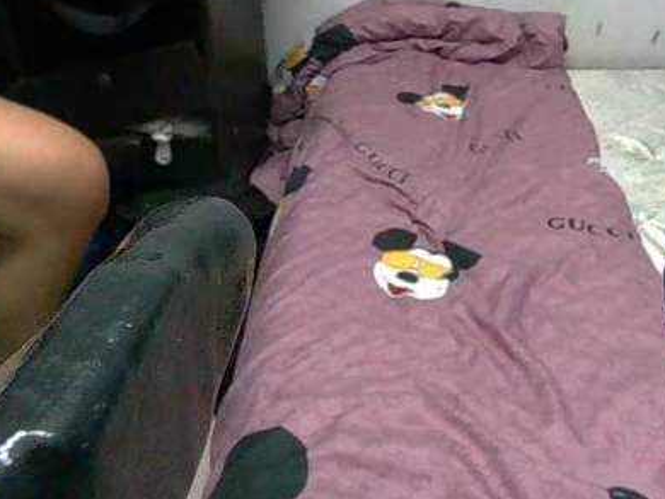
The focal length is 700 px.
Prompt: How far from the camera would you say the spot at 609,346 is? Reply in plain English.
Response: Around 0.609 m.

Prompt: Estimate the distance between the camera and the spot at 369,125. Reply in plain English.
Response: The spot at 369,125 sits about 1.029 m away.

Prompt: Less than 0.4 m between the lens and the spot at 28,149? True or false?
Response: false

